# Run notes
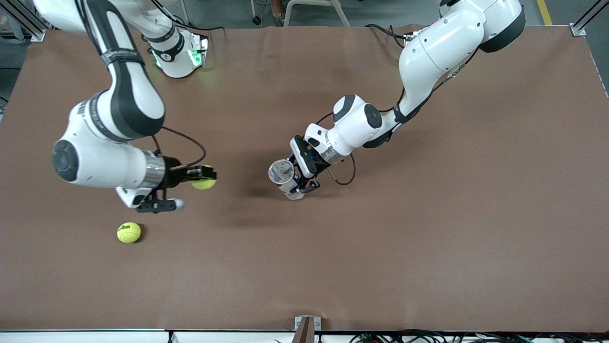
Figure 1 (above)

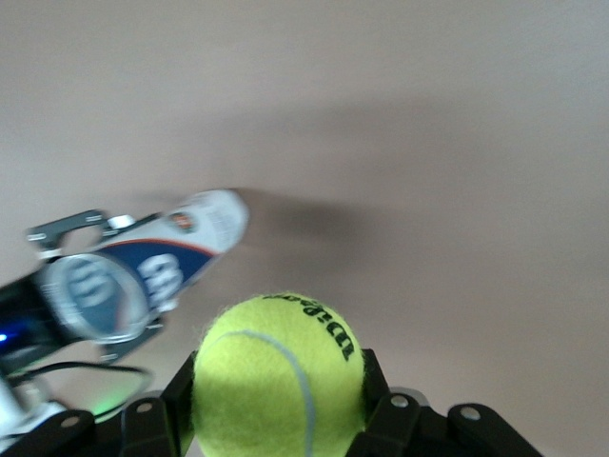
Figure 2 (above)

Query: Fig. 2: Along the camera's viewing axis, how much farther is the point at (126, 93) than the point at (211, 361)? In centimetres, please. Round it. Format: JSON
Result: {"result_cm": 33}
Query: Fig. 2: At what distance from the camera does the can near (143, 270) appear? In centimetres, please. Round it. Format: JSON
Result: {"result_cm": 29}
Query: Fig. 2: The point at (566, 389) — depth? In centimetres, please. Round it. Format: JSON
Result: {"result_cm": 37}
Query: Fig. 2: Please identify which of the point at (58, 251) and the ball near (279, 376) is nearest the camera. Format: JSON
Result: {"result": "ball near (279, 376)"}
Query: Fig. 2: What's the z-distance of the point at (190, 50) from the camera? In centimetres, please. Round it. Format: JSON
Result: {"result_cm": 40}
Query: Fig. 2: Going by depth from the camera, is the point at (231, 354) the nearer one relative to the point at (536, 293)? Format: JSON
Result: {"result": true}
